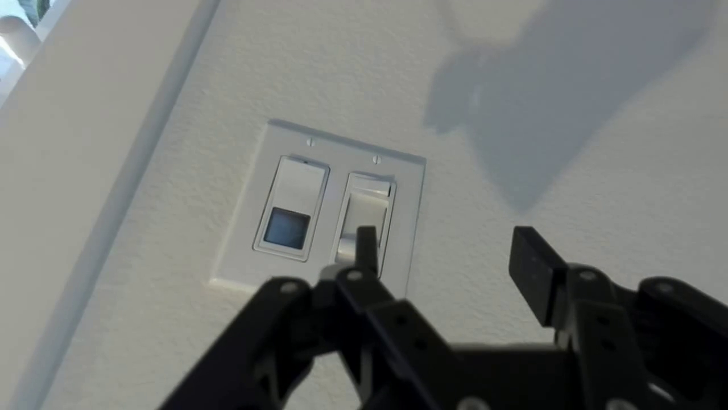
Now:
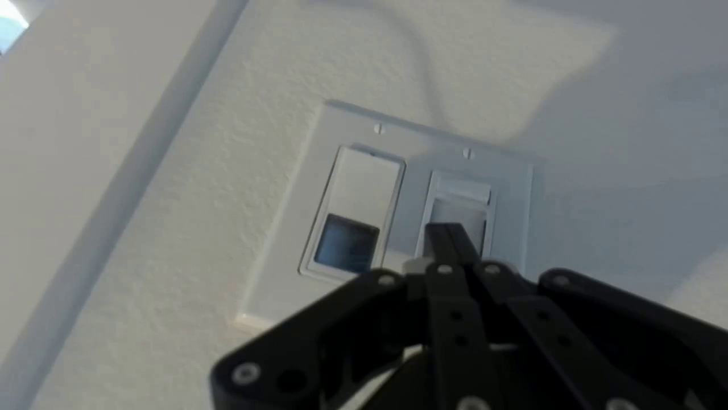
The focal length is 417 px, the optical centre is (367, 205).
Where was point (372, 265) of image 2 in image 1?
[304, 242]
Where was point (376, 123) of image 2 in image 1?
[308, 137]
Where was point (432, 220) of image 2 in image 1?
[348, 209]
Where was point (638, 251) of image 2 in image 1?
[493, 226]
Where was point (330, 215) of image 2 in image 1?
[274, 208]
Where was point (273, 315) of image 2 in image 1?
[237, 278]
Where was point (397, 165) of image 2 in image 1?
[323, 170]
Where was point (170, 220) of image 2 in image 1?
[156, 214]
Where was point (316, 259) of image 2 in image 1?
[265, 239]
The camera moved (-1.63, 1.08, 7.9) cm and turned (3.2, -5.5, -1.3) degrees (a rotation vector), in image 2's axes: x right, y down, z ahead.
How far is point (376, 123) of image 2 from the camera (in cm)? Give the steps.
In image 1: (308, 137)
Lens distortion: small
With the camera's turn undone = (308, 137) rotated by (-3.2, 5.5, 1.3) degrees = (350, 160)
Parallax in y = 160 - 123 = 37 px
Pixels from centre = 160 - 205 = -45 px
Depth = (focal length · move down - pixels from centre · move ahead) / parallax = (417 · 1.08 - (-45) · 7.9) / 37 = (450.36 - (-355.5)) / 37 = 805.86 / 37 = 21.8 cm
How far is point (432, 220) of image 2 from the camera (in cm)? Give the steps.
In image 1: (348, 209)
Lens distortion: small
With the camera's turn undone = (348, 209) rotated by (-3.2, 5.5, 1.3) degrees = (388, 232)
Parallax in x = 388 - 432 = -44 px
Pixels from centre = 388 - 367 = 21 px
Depth = (focal length · move right - pixels from centre · move ahead) / parallax = (417 · (-1.63) - 21 · 7.9) / (-44) = (-679.71 - 165.9) / (-44) = -845.61 / (-44) = 19.2 cm
